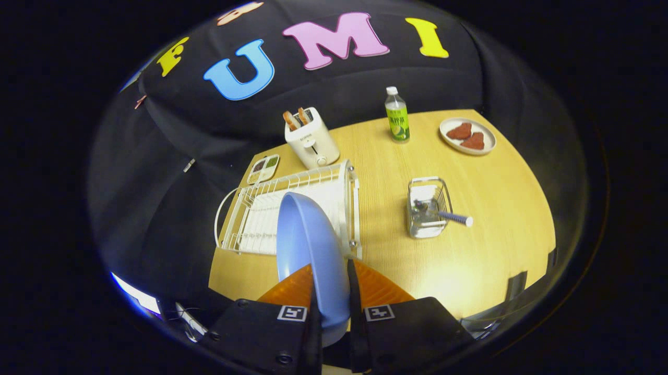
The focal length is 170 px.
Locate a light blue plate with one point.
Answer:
(308, 245)

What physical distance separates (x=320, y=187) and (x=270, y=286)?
353mm

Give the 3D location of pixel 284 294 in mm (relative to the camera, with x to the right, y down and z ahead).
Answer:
(-32, 69, 82)

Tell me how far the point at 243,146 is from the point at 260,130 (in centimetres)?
16.2

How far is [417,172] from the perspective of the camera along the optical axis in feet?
1.37

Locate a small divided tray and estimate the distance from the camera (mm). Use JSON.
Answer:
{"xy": [263, 167], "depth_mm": 669}

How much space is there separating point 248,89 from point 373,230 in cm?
77.2

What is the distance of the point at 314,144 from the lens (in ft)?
1.45

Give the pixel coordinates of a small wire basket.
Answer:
(428, 208)

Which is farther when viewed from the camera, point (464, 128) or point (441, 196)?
point (464, 128)

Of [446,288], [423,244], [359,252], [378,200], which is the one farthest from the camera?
[378,200]

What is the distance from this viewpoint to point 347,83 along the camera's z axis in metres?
0.55

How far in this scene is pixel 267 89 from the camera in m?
0.54

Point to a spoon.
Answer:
[454, 218]

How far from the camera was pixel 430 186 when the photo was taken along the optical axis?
310 millimetres

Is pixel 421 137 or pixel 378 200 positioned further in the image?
pixel 421 137

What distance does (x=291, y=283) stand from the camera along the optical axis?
0.313 ft

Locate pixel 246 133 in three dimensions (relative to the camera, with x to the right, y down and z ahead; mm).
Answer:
(-460, -350, 712)

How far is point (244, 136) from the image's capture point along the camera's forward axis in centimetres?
72.6

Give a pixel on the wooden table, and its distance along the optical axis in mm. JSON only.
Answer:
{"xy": [469, 250], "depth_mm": 253}

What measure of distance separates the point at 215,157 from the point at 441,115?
45.52 inches

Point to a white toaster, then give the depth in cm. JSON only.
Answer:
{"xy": [311, 140], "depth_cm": 44.5}

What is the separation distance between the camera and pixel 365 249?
352 mm
